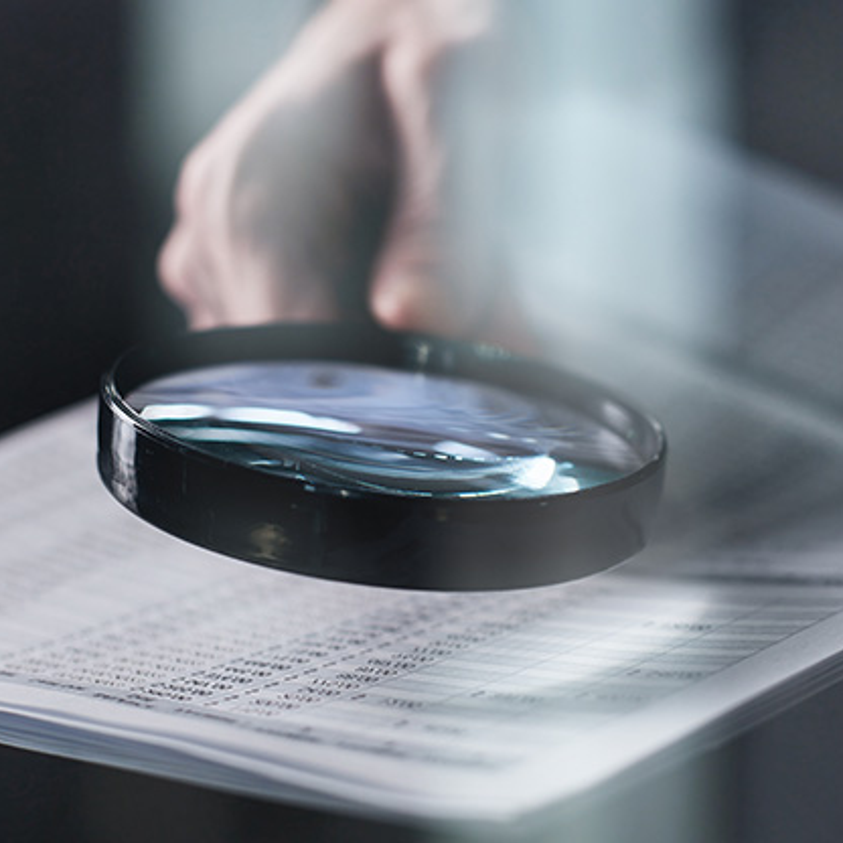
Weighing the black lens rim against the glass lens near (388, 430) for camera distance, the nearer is the black lens rim.
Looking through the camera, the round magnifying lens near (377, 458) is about 12.4 inches away.
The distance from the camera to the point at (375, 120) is 17.0 inches.
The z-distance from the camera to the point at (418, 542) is 11.2 inches.
